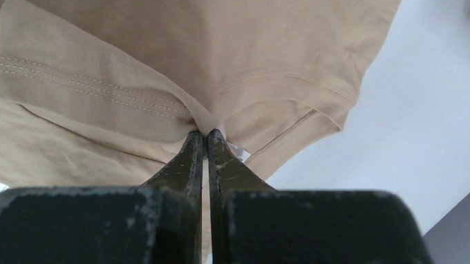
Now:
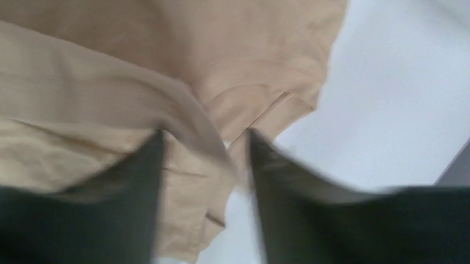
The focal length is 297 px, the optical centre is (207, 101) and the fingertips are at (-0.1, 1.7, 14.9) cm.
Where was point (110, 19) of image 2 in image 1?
[153, 24]
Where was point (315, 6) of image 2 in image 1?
[356, 29]
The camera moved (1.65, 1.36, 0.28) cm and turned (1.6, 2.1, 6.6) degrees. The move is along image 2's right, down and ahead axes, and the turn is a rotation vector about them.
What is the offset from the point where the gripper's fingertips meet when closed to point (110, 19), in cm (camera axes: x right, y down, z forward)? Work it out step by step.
Same point in image 1: (153, 24)
Lens distortion: small
Without the rotation = (153, 24) rotated by (-1.6, -2.1, -6.6) degrees = (134, 40)
Parallax in x = 134 − 110 = 24 px
Pixels from centre = 134 − 207 = -73 px
Depth = (focal length × move right − pixels from centre × move ahead) ÷ parallax = (297 × 1.65 − (-73) × 0.28) ÷ 24 = (490.05 − (-20.44)) ÷ 24 = 510.49 ÷ 24 = 21.3 cm
Right of the camera = (x − centre x) × depth ÷ focal length = (110 − 207) × 21.3 ÷ 297 = -7.0 cm
Down from the camera = (y − centre y) × depth ÷ focal length = (19 − 101) × 21.3 ÷ 297 = -5.9 cm
Offset = (right, down, depth) − fingertips = (-7.0, -5.9, 21.3) − (-0.1, 1.7, 14.9) = (-6.9, -7.6, 6.4) cm
Would closing now pinch that exact spot? no
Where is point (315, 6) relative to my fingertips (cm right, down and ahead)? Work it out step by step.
Same point in image 1: (356, 29)
Lens distortion: small
Without the rotation = (356, 29) rotated by (-1.6, -2.1, -6.6) degrees = (333, 23)
Parallax in x = 333 − 315 = 18 px
Pixels from centre = 333 − 207 = 126 px
Depth = (focal length × move right − pixels from centre × move ahead) ÷ parallax = (297 × 1.65 − 126 × 0.28) ÷ 18 = (490.05 − 35.28) ÷ 18 = 454.77 ÷ 18 = 25.3 cm
Right of the camera = (x − centre x) × depth ÷ focal length = (315 − 207) × 25.3 ÷ 297 = 9.2 cm
Down from the camera = (y − centre y) × depth ÷ focal length = (6 − 101) × 25.3 ÷ 297 = -8.1 cm
Offset = (right, down, depth) − fingertips = (9.2, -8.1, 25.3) − (-0.1, 1.7, 14.9) = (9.3, -9.8, 10.4) cm
Would closing now pinch that exact spot? no
